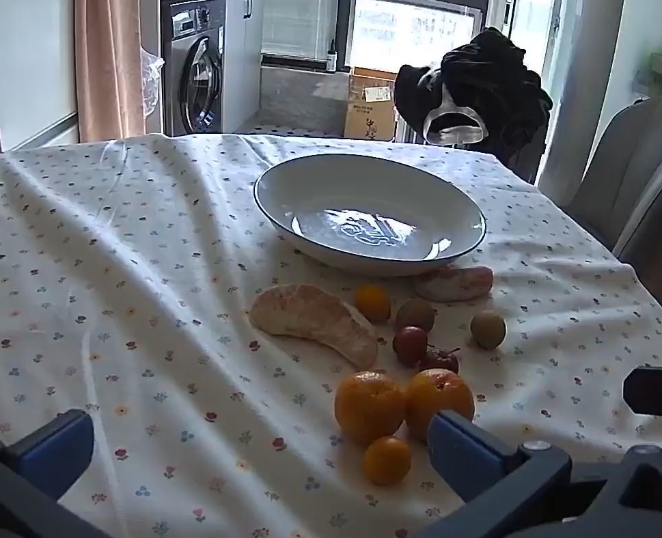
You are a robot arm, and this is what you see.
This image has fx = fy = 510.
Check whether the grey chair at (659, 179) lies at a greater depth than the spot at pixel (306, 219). yes
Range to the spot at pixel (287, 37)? 282.7 cm, roughly.
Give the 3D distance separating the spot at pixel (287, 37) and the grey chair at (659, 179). ~244.0 cm
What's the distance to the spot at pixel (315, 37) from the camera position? Its depth is about 282.6 cm.
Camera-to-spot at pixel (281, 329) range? The spot at pixel (281, 329) sits about 33.5 cm away.
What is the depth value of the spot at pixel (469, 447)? The camera is 11.6 cm from the spot at pixel (469, 447).
